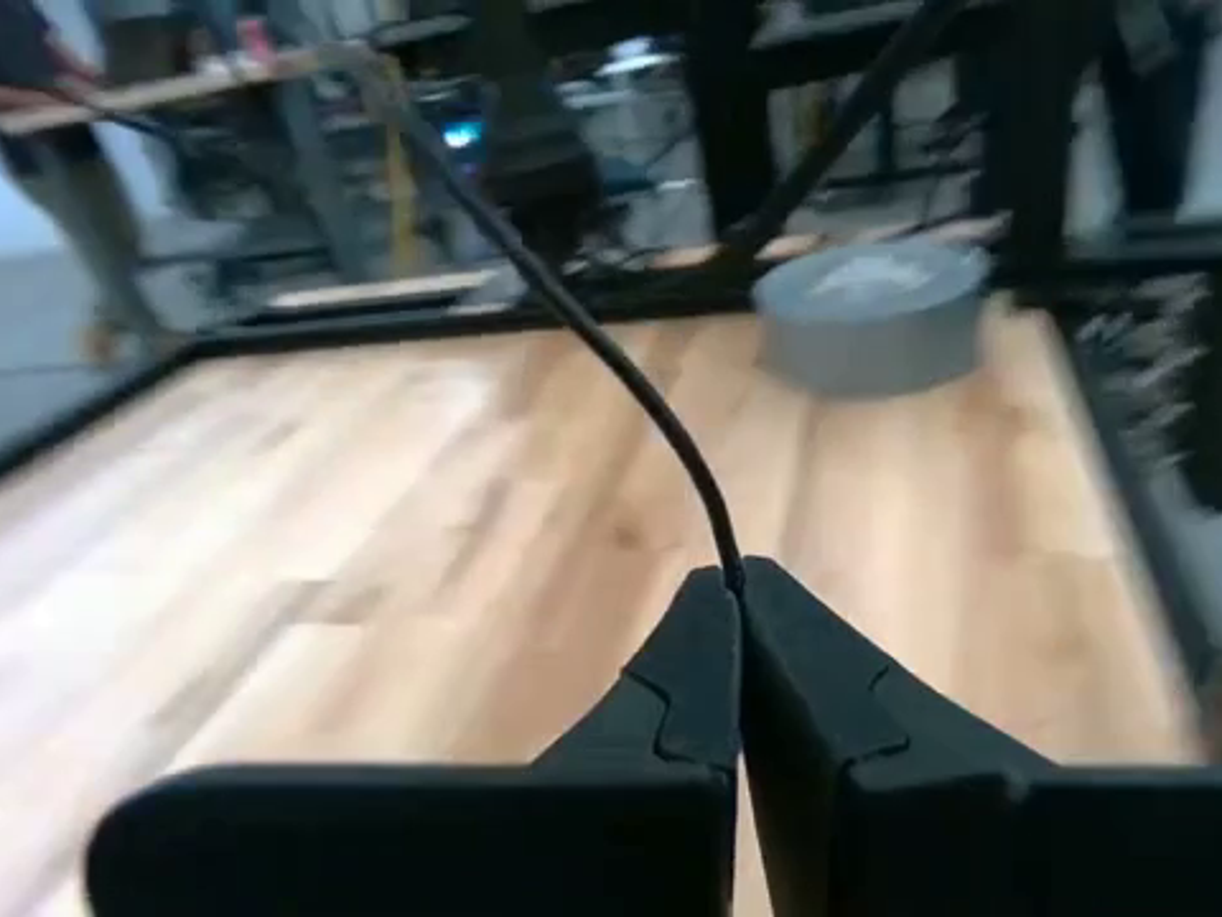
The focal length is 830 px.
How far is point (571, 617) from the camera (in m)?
0.355
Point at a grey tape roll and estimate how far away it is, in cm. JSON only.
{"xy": [866, 306], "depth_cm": 47.2}
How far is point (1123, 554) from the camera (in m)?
0.329
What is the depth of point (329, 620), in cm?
38.5
